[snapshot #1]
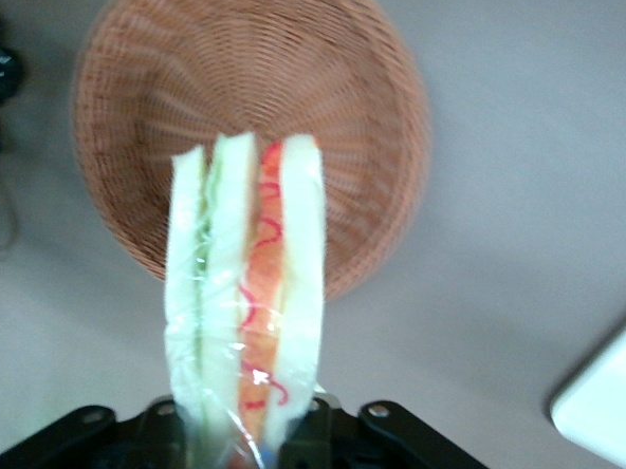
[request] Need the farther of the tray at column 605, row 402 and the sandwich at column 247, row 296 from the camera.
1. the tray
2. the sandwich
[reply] 1
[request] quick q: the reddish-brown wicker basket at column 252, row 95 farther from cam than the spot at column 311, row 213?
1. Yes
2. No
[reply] 1
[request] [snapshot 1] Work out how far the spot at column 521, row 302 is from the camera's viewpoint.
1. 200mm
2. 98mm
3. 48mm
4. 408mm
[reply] 4
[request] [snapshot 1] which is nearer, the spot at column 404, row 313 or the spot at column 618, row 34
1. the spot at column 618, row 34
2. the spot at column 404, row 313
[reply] 1
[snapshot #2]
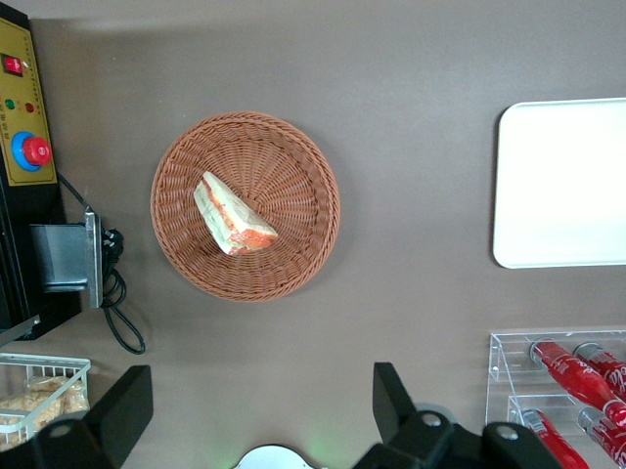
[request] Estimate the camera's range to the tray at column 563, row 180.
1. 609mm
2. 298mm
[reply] 1
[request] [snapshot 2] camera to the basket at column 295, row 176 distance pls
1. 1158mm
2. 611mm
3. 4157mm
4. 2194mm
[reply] 2
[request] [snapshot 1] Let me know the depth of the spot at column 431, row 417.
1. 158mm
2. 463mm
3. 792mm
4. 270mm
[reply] 2
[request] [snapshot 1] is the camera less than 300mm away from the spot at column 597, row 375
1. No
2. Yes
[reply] 1
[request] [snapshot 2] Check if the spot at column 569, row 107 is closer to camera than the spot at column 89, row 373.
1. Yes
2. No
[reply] 1
